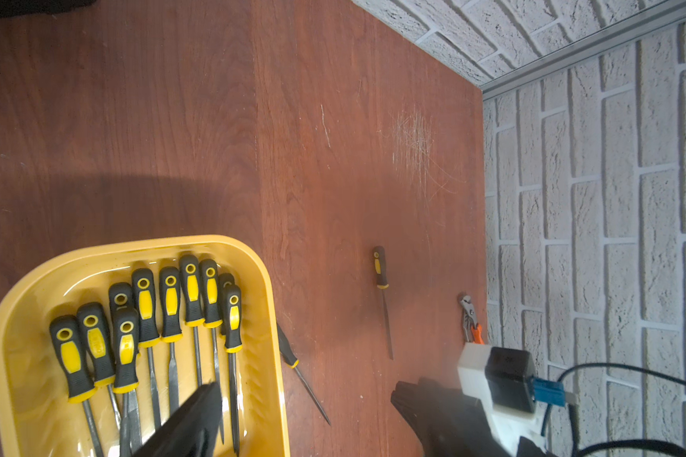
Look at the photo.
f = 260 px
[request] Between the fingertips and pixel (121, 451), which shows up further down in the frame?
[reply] Pixel (121, 451) is further down in the frame.
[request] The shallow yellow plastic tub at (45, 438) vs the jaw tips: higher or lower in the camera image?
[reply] In the camera image, the shallow yellow plastic tub at (45, 438) appears lower than the jaw tips.
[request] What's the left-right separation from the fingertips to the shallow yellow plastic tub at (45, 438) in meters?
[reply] That's 0.185 m left.
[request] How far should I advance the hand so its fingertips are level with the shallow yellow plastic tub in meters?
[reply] 0.038 m from the fingertips.
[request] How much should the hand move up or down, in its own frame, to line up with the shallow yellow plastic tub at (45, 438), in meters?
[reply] Shift 0.102 m down.
